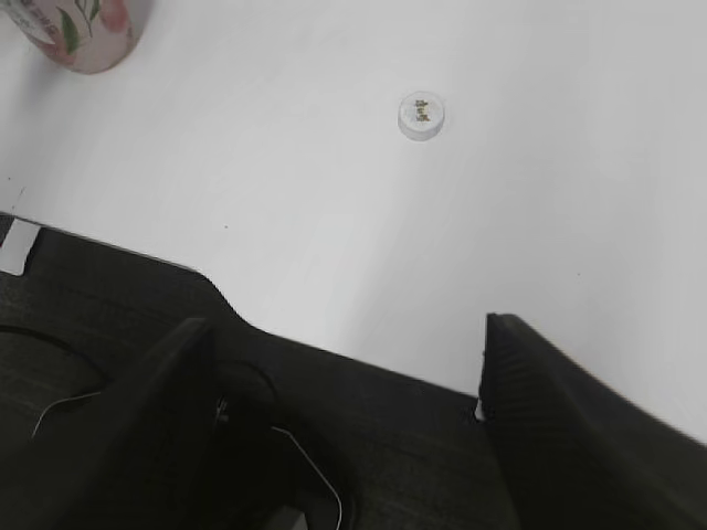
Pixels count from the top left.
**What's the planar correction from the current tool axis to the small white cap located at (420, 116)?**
Right by 4.9 centimeters, up by 0.5 centimeters

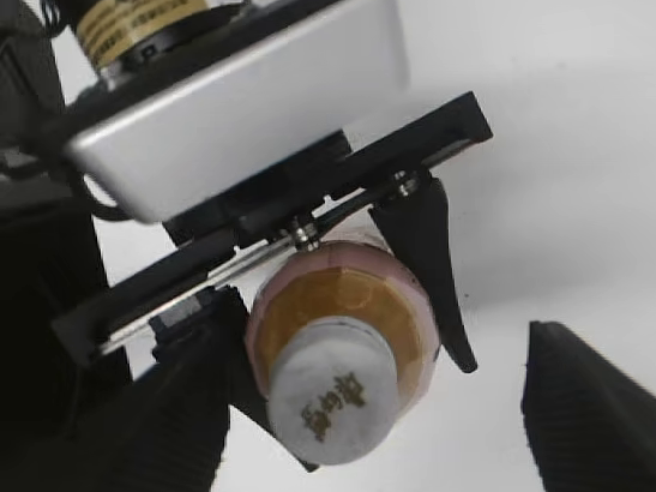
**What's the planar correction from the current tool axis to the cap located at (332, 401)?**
Left by 1.1 centimeters, down by 1.5 centimeters

